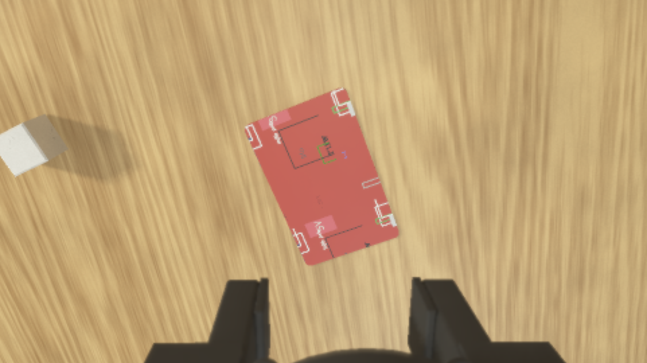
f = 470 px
The approach depth from the fingertips to the point at 120,186 is about 4.6 inches.
For the TCP to aim directly at the block, the required in-plane correction is 5.5 inches to the left and 1.1 inches up.
For the fingers to line up with the point at 120,186, the hand should shift 4.2 inches to the left.
